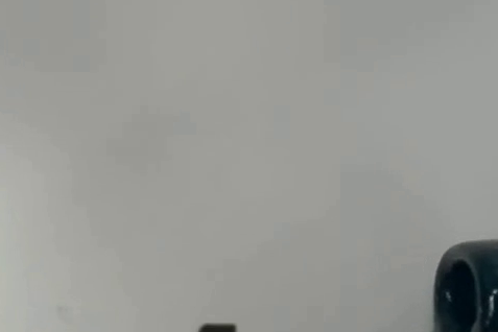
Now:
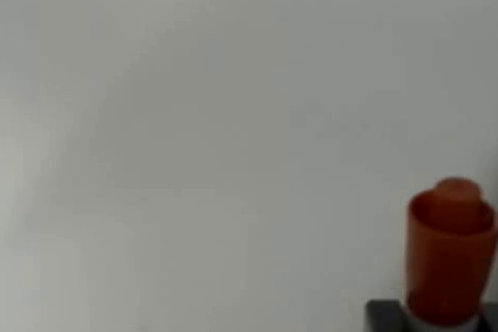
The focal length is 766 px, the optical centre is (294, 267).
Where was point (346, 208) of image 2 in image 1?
[234, 268]
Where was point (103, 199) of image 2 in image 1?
[65, 213]
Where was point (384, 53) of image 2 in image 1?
[289, 170]
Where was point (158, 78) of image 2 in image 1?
[130, 143]
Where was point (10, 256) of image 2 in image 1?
out of view
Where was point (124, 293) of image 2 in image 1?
[56, 285]
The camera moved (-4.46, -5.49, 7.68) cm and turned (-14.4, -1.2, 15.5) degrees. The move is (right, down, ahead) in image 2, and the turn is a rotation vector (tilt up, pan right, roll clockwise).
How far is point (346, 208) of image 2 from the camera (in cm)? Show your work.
Same point in image 1: (234, 268)
Lens distortion: small
Without the rotation = (234, 268) rotated by (14.4, 1.2, -15.5) degrees = (225, 89)
Parallax in x = 225 - 346 = -121 px
Pixels from centre = 225 - 294 = -69 px
Depth = (focal length * move right - pixels from centre * move ahead) / parallax = (766 * (-4.46) - (-69) * 7.68) / (-121) = (-3416.36 - (-529.92)) / (-121) = -2886.44 / (-121) = 23.9 cm
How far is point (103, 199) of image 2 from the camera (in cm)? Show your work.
Same point in image 1: (65, 213)
Lens distortion: small
Without the rotation = (65, 213) rotated by (14.4, 1.2, -15.5) degrees = (41, 80)
Parallax in y = 80 - 199 = -119 px
Pixels from centre = 80 - 267 = -187 px
Depth = (focal length * move down - pixels from centre * move ahead) / parallax = (766 * (-5.49) - (-187) * 7.68) / (-119) = (-4205.34 - (-1436.16)) / (-119) = -2769.18 / (-119) = 23.3 cm
